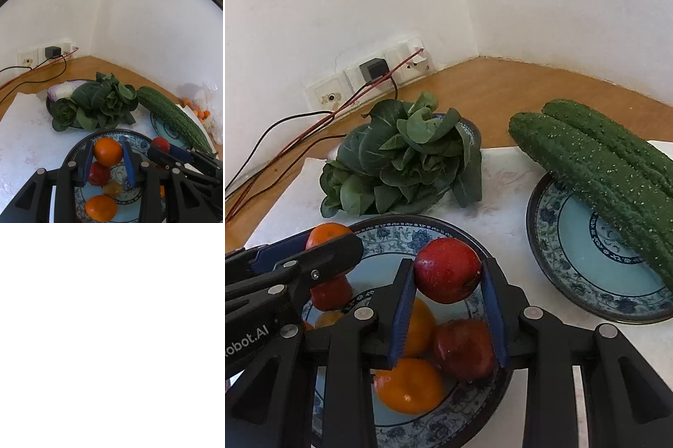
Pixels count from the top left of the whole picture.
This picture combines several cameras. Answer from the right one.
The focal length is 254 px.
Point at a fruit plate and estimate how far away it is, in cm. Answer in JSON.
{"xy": [384, 231], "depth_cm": 19.1}
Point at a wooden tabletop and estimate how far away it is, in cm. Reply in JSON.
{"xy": [532, 88], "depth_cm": 36.2}
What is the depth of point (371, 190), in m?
0.205
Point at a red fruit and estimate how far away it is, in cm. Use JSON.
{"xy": [447, 269], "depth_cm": 10.5}
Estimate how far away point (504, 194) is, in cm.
20.9
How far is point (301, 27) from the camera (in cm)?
33.7
